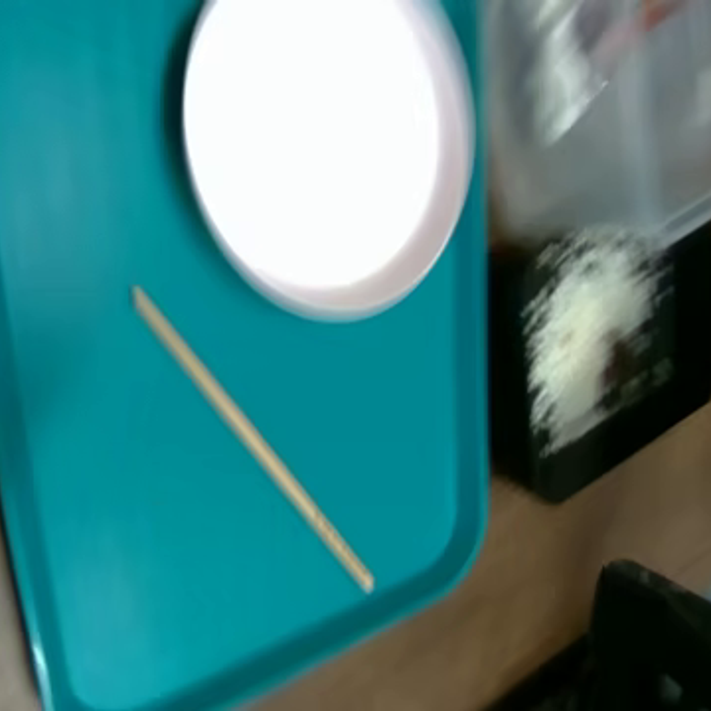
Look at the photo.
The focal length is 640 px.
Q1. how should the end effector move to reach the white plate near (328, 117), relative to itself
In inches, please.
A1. Should be 0.8 inches right, 1.4 inches up and 11.5 inches forward.

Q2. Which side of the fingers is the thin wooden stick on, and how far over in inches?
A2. Close to 1.1 inches left.

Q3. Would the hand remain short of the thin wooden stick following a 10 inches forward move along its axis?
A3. Nope.

